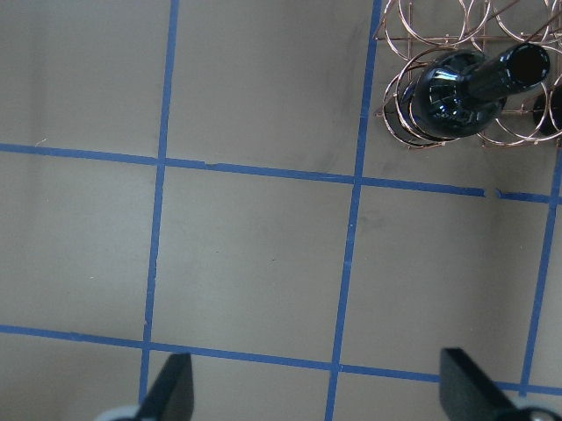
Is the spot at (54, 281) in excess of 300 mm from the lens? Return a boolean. true
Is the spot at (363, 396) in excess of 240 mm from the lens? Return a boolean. true
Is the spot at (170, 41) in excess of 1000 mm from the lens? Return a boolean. false
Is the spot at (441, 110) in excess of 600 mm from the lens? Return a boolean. false
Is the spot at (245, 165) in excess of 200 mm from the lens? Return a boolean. true
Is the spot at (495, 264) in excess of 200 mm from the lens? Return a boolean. true
